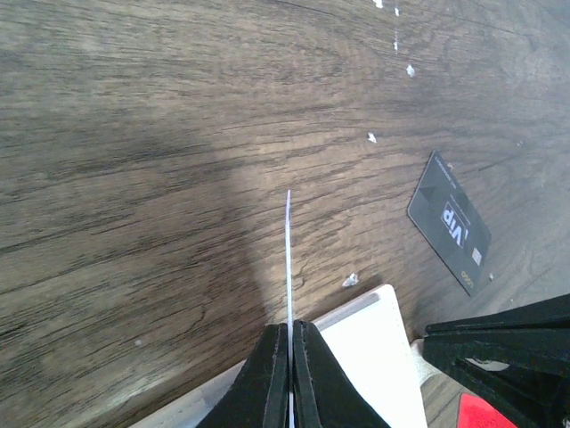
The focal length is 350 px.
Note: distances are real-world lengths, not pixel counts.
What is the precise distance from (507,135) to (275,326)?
28.7 centimetres

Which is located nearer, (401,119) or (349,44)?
(349,44)

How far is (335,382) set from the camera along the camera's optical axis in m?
0.062

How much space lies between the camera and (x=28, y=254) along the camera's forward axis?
0.306ft

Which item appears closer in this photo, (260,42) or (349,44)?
(260,42)

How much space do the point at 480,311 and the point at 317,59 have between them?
19.1 centimetres

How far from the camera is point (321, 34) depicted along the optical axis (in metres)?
0.169

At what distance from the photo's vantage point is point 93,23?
0.357 feet

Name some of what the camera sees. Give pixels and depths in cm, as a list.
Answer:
- black card [450,234]: 21.8 cm

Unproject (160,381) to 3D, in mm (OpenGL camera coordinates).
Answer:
(-40, -52, -110)

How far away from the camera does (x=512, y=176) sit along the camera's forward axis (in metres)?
0.285

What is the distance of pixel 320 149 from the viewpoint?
16.1 centimetres

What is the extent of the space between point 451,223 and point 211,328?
16.6cm

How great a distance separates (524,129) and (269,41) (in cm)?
27.2

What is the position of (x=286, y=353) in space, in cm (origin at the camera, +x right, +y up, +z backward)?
(-0.1, -3.0, -7.7)

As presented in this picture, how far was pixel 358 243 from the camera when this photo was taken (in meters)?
0.169

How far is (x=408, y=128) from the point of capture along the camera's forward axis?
20.4 cm
